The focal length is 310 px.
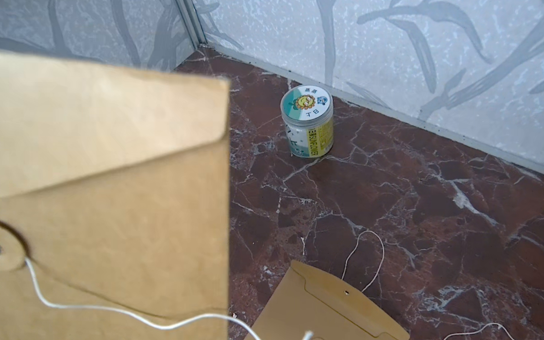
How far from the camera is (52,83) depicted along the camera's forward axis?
88mm

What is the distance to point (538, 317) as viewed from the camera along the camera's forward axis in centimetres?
33.9

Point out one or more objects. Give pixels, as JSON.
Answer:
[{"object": "string", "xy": [147, 320]}]

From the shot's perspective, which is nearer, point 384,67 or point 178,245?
point 178,245

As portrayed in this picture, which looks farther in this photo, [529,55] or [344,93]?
[344,93]

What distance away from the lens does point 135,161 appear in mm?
93

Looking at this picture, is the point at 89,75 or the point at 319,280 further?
the point at 319,280

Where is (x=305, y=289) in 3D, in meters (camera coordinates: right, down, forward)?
(0.047, 0.153, 0.405)

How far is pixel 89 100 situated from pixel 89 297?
7.8 centimetres

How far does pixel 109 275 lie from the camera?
118 mm

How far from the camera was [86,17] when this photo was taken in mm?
651

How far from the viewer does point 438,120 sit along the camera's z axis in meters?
0.547

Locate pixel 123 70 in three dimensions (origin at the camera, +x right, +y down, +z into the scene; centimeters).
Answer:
(-3.9, -2.4, 8.6)

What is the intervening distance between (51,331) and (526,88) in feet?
1.880

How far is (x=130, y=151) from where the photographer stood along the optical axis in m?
0.092

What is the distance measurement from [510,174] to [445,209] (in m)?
0.122

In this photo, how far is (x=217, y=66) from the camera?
0.749 m

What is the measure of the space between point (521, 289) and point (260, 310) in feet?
1.103
